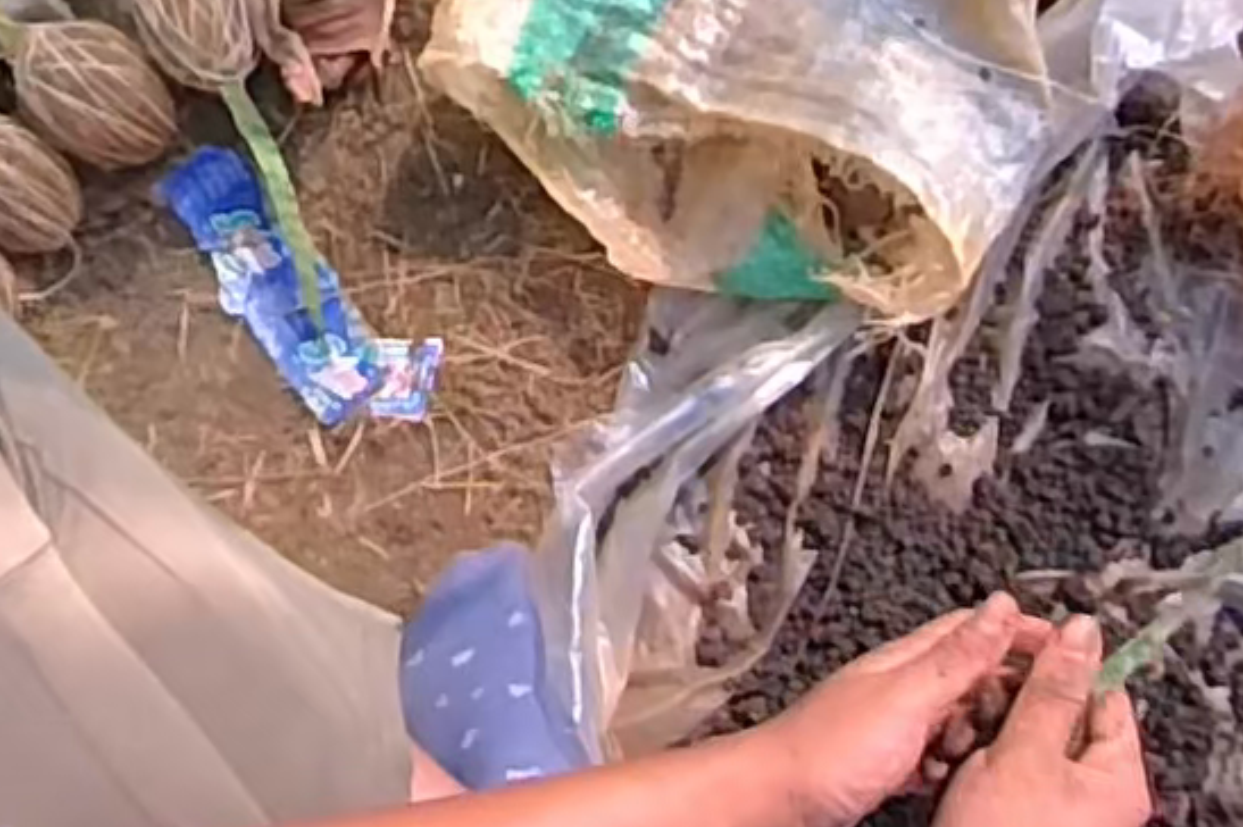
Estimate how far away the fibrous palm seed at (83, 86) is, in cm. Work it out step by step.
Endpoints: (15, 94), (172, 95)
Actual size ~ 8.1 cm
Size in the image = sqrt((172 - 15)**2 + (95 - 94)**2) = 157 px
Focal length ~ 1340 px
Depth = focal length * actual size / size in the image = 1340 * 8.1 / 157 = 69.1 cm
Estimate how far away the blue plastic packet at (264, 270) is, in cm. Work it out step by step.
Endpoints: (162, 179), (422, 419)
Actual size ~ 18.7 cm
Size in the image = sqrt((422 - 162)**2 + (419 - 179)**2) = 354 px
Depth = focal length * actual size / size in the image = 1340 * 18.7 / 354 = 70.8 cm
